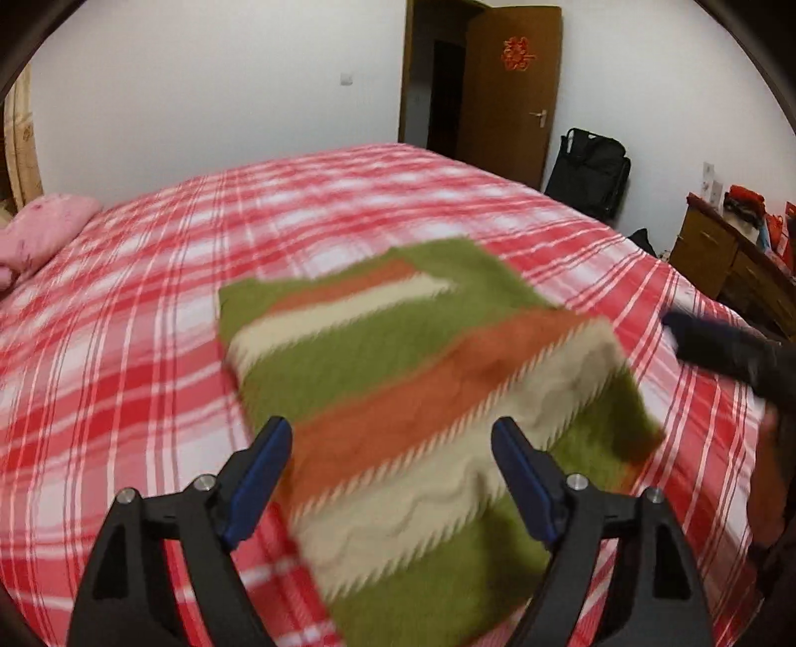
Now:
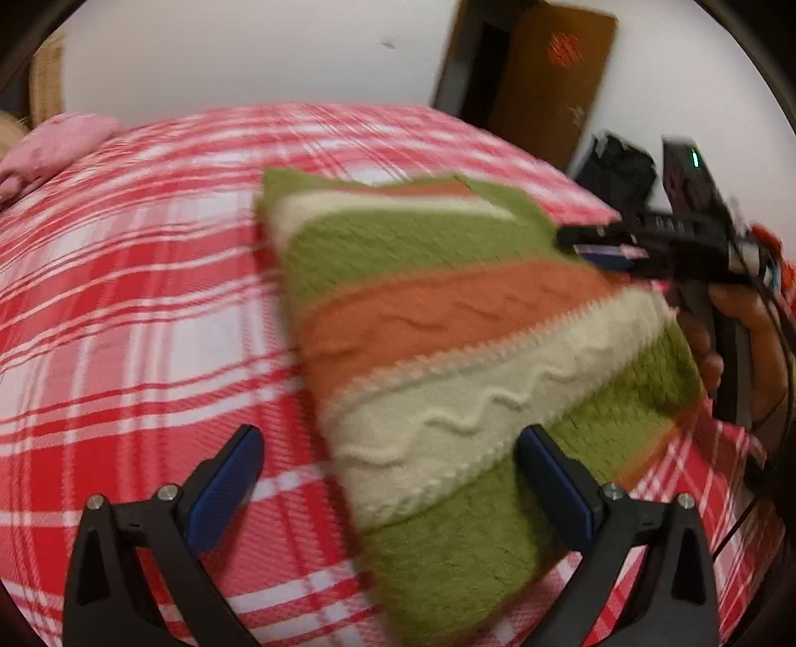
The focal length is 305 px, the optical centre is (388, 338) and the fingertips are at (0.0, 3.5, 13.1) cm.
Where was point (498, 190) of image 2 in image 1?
[450, 251]
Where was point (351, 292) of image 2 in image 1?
[301, 428]
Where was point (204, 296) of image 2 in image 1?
[198, 417]
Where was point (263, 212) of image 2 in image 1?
[223, 341]
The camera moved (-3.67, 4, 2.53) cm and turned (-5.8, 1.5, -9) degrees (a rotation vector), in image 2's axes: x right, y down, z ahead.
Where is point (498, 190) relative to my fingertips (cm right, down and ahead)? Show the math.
In image 1: (450, 251)
Lens distortion: too large to triangulate
Depth ≈ 23.4 cm
Right of the camera ≈ 9.8 cm
Down from the camera ≈ -13.1 cm
Offset = (right, down, depth) - fingertips = (9.8, -13.1, 23.4) - (0.0, 3.5, 13.1) = (9.8, -16.6, 10.3) cm
Between the fingers? no
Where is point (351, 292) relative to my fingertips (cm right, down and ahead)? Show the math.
In image 1: (301, 428)
Lens distortion: small
Without the rotation = (301, 428) rotated by (5.8, -1.5, 9) degrees = (284, 381)
Shift in y = 381 - 292 = 89 px
Pixels from centre = 381 - 338 = 43 px
Depth = (focal length × move down - pixels from centre × move ahead) / shift = (305 × 4 - 43 × 2.53) / 89 = (1220 - 108.79) / 89 = 1111.21 / 89 = 12.5 cm
Right of the camera = (x - centre x) × depth / focal length = (351 - 388) × 12.5 / 305 = -1.5 cm
Down from the camera = (y - centre y) × depth / focal length = (292 - 338) × 12.5 / 305 = -1.9 cm
Offset = (right, down, depth) - fingertips = (-1.5, -1.9, 12.5) - (0.0, 3.5, 13.1) = (-1.5, -5.4, -0.6) cm
Between the fingers? no
